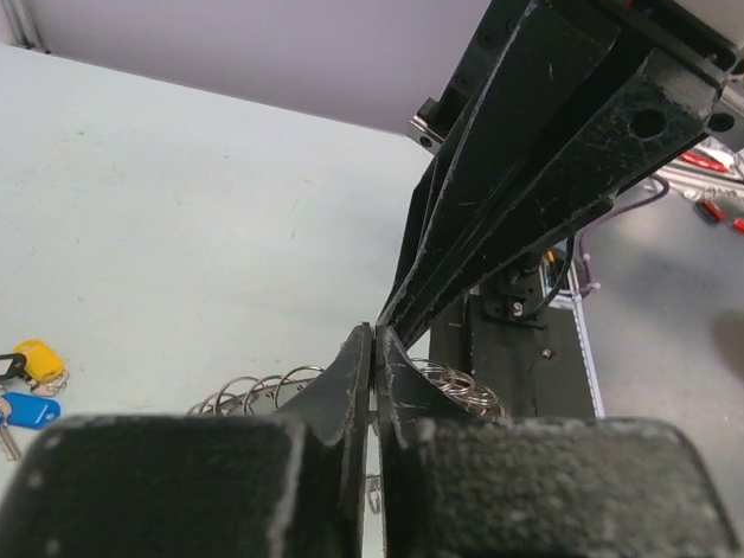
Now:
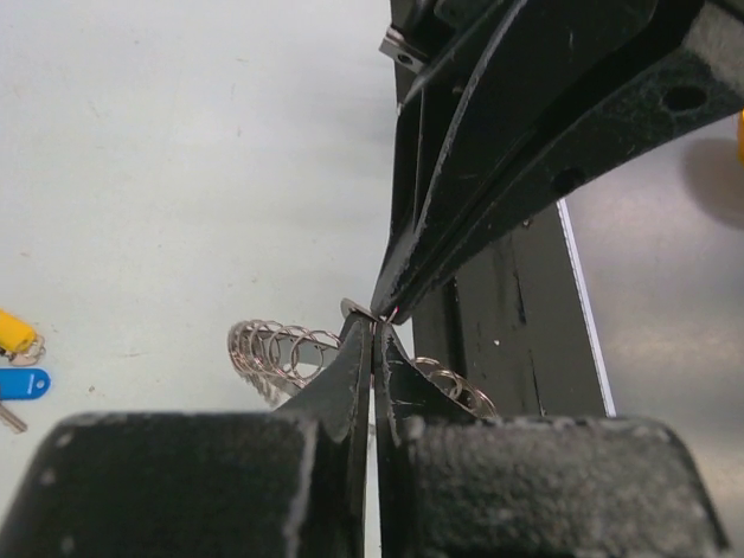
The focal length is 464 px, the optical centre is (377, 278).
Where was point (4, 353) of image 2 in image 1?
[29, 381]
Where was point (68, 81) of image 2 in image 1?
[163, 175]
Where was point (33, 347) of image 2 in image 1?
[57, 381]
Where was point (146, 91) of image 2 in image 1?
[223, 192]
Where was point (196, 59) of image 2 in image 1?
[270, 175]
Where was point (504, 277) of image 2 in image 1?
[521, 402]
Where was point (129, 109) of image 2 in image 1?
[206, 202]
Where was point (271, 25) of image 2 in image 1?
[339, 160]
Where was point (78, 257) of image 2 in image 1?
[125, 310]
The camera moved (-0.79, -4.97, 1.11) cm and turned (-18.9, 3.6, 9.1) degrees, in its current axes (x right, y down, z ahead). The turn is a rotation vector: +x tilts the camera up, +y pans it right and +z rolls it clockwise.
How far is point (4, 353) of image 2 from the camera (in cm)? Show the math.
Match in image 1: (29, 381)
Lens distortion: small
With the camera's turn undone = (29, 381) rotated by (18.9, -3.6, -9.1) degrees = (5, 285)
Disparity in y = 285 − 353 = -68 px
Pixels from centre = 285 − 278 = 7 px
Depth = (focal length × move down − pixels from centre × move ahead) ÷ disparity = (464 × (-4.97) − 7 × 1.11) ÷ (-68) = (-2306.08 − 7.77) ÷ (-68) = -2313.85 ÷ (-68) = 34.0 cm
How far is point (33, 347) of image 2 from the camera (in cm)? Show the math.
Match in image 1: (57, 381)
Lens distortion: small
With the camera's turn undone = (57, 381) rotated by (18.9, -3.6, -9.1) degrees = (33, 280)
Disparity in y = 280 − 347 = -67 px
Pixels from centre = 280 − 278 = 2 px
Depth = (focal length × move down − pixels from centre × move ahead) ÷ disparity = (464 × (-4.97) − 2 × 1.11) ÷ (-67) = (-2306.08 − 2.22) ÷ (-67) = -2308.3 ÷ (-67) = 34.5 cm
